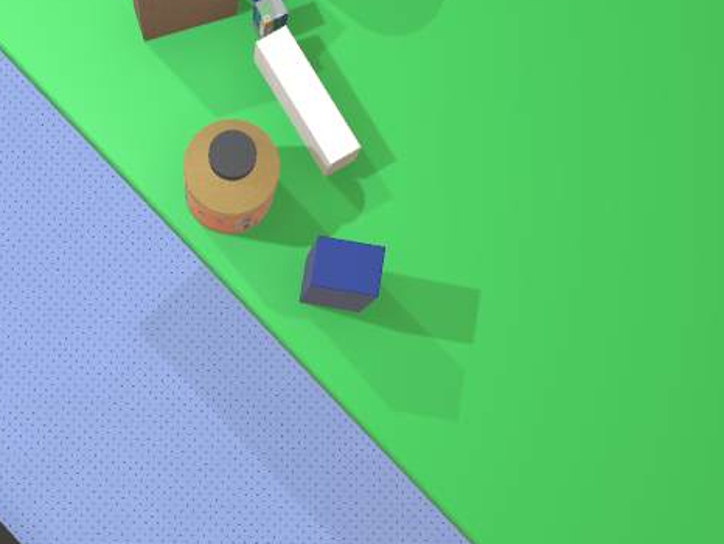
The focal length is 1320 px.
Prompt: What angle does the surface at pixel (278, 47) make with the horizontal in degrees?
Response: About 0°

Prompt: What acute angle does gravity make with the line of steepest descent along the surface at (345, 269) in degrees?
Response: About 90°

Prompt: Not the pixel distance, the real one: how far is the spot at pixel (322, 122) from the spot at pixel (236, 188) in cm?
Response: About 10.4 cm

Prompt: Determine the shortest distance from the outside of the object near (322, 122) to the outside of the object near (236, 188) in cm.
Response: About 3.3 cm

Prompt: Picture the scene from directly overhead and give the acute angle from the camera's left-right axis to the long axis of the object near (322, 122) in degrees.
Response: About 59°

